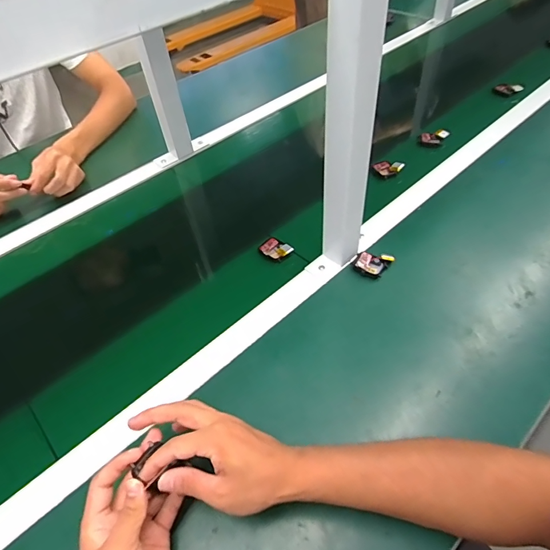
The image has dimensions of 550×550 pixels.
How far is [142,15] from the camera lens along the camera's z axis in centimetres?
26.2

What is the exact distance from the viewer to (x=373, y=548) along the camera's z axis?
1.188 ft

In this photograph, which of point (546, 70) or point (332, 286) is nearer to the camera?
point (332, 286)

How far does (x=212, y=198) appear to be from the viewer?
0.91m

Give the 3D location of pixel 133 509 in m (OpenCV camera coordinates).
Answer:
(-0.122, 0.202, 0.341)

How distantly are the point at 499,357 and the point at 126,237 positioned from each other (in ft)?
3.27

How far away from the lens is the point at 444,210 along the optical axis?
0.64 metres

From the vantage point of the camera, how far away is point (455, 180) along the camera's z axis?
2.198 ft

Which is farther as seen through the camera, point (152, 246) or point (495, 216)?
point (152, 246)

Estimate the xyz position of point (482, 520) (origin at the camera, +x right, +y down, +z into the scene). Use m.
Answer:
(0.170, 0.201, 0.322)

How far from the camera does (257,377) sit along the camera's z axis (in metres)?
0.48

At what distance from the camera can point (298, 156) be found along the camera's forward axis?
0.77 m

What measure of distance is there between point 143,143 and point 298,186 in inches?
17.80

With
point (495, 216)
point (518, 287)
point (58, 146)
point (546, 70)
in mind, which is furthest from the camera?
point (546, 70)

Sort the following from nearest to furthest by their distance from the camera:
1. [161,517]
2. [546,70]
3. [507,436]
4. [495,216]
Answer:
[161,517], [507,436], [495,216], [546,70]

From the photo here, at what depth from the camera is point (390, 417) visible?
438mm

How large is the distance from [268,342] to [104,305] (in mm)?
849

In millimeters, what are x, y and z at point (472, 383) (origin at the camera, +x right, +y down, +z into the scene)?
(228, 125, 454)

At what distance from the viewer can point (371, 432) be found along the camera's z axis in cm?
43.6

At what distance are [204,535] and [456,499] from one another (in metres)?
0.23

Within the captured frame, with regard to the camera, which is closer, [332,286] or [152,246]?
[332,286]

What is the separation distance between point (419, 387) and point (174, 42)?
2742 mm

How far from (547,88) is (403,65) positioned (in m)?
0.68
